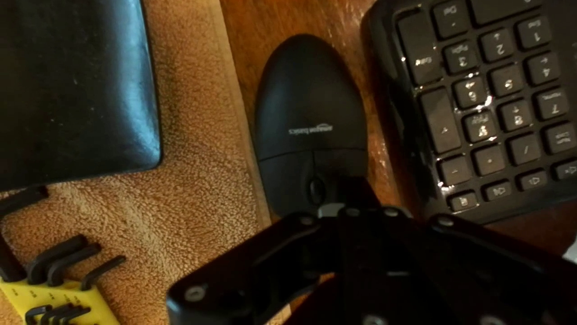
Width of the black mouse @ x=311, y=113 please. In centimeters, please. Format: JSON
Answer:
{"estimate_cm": 6.1}
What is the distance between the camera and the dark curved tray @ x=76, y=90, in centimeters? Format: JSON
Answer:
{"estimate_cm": 18.0}
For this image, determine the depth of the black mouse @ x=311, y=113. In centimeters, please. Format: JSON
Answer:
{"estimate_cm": 16.7}
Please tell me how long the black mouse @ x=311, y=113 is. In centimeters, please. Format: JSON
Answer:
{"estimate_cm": 9.3}
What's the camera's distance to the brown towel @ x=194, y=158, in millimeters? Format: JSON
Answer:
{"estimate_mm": 198}
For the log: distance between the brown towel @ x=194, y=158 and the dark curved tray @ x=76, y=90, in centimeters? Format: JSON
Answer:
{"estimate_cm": 7.1}
